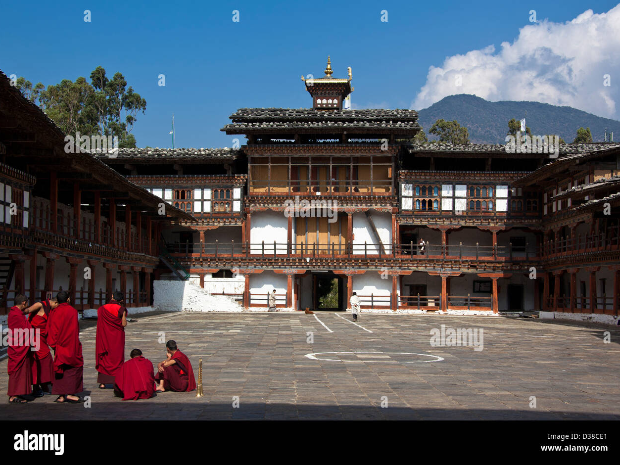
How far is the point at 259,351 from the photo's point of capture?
19752 millimetres

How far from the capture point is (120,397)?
1208 centimetres

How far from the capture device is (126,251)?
4123cm

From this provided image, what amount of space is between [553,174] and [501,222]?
22.7 ft

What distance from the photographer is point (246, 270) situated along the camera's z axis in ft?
158

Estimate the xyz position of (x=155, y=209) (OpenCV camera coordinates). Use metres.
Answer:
(-9.92, -1.51, 43.85)

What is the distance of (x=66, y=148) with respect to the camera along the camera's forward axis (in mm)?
27855

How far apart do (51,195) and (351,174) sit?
948 inches

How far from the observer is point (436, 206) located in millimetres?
49990

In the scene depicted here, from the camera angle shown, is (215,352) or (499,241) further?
(499,241)

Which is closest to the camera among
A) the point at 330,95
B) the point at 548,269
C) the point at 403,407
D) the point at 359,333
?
the point at 403,407

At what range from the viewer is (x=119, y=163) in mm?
51922

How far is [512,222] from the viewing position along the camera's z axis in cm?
4942

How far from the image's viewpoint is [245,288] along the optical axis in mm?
48036

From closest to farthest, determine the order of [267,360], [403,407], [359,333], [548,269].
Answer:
[403,407] < [267,360] < [359,333] < [548,269]

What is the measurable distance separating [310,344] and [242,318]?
17029 millimetres

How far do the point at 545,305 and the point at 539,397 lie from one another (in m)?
36.3

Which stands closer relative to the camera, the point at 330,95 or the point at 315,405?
the point at 315,405

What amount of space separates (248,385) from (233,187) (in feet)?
127

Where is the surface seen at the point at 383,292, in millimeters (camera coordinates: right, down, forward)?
(5167, 4241, 48151)

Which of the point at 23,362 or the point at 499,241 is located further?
the point at 499,241

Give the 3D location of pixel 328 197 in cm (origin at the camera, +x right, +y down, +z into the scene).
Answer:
(135, -251, 4906)

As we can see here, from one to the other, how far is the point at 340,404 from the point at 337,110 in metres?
48.3
